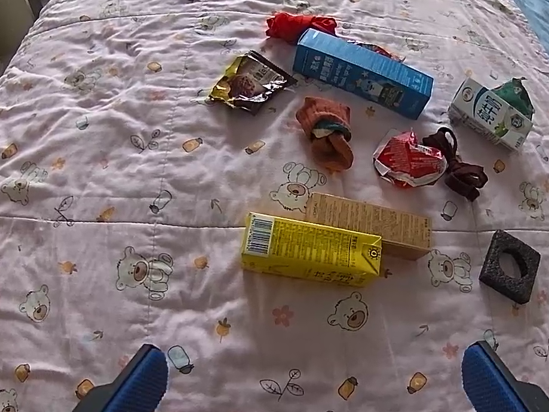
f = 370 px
[request] What would you say the width of the yellow packet at (x=278, y=246) is? [m] Format: JSON
[reply] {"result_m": 0.050}
[request] Estimate the true distance between the red wrapper at (x=404, y=162) and the pink quilt at (x=102, y=197). [m] Format: JSON
[reply] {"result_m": 0.323}
[request] Which object has the greater depth, the yellow packet at (x=278, y=246) or the red wrapper at (x=404, y=162)? Format: JSON
[reply] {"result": "red wrapper"}
